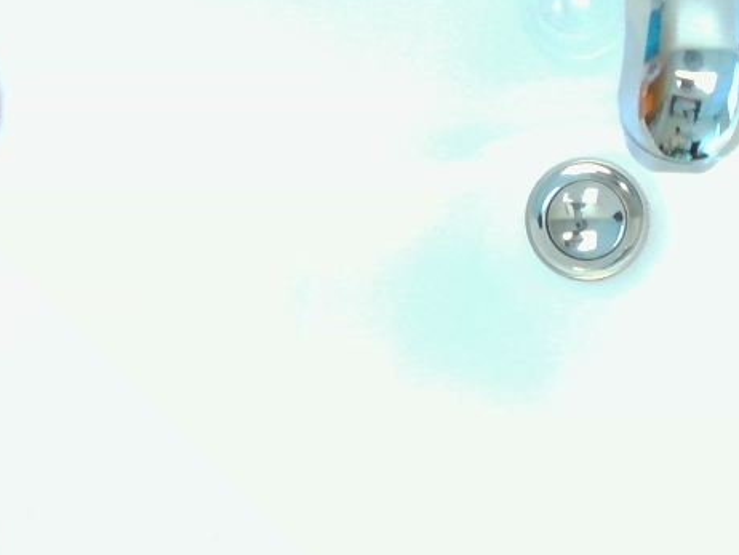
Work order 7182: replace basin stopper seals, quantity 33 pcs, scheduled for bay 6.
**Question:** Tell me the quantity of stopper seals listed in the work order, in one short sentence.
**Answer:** The work order lists 33 pcs of stopper seals.

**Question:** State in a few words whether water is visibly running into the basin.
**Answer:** No running water visible

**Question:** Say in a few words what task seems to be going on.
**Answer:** Possibly cleaning or inspecting a sink

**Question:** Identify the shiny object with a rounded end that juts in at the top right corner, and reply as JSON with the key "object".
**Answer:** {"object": "faucet spout"}

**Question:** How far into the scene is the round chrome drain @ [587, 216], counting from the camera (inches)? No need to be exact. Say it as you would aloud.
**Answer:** Nineteen inches

